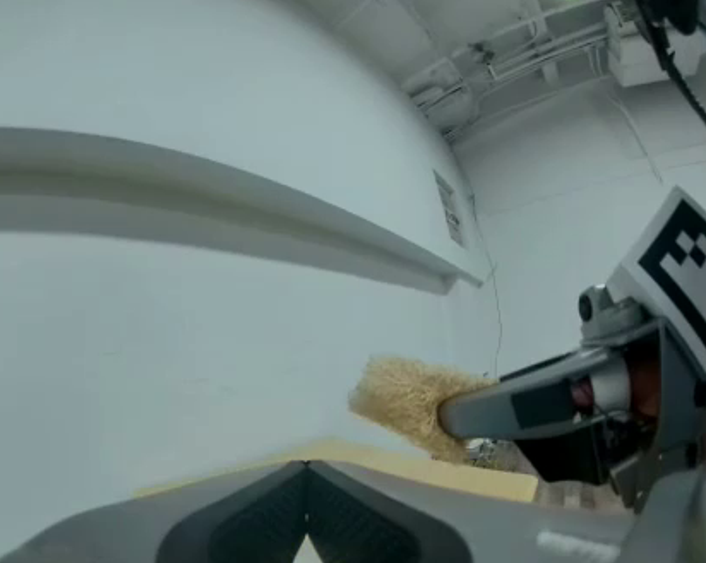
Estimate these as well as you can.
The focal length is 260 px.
| the spot at x=110, y=283 camera distance (inches) | 16.1 |
| the spot at x=122, y=336 camera distance (inches) | 15.9 |
| the spot at x=336, y=361 camera distance (inches) | 35.0 |
